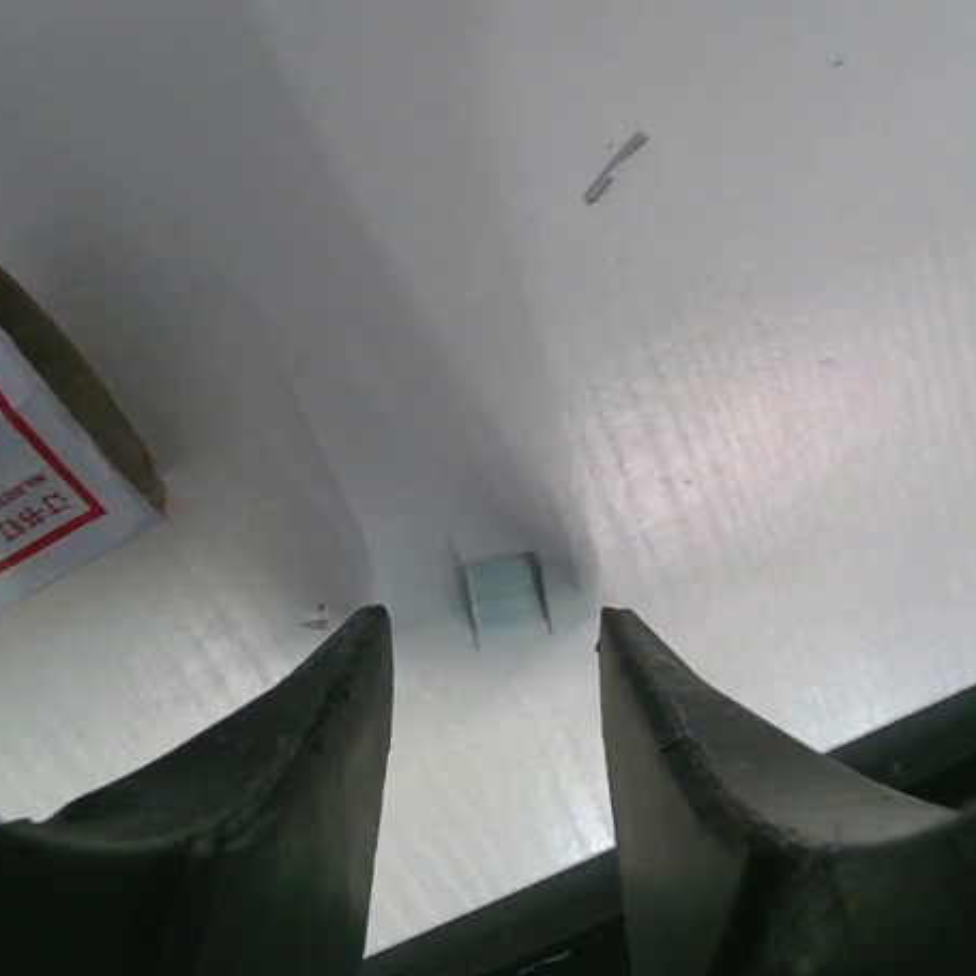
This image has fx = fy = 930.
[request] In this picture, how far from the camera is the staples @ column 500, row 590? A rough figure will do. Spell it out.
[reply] sixteen centimetres
